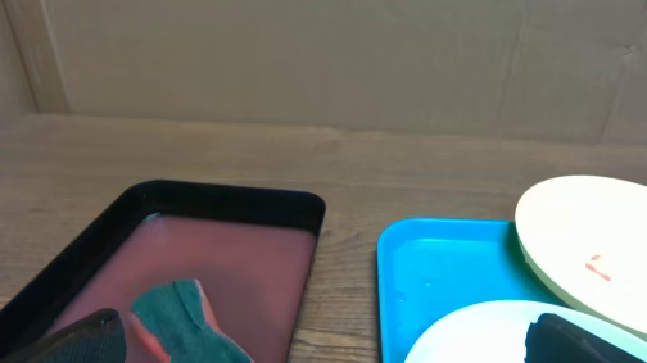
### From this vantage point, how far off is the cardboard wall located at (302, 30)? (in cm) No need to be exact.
~57 cm

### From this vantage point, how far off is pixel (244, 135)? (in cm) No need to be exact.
~60 cm

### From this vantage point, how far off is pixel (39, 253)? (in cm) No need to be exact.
~37 cm

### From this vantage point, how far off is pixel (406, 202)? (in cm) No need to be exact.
~45 cm

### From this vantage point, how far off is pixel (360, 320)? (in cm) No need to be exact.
~31 cm

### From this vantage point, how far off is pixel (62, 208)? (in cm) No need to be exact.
~44 cm

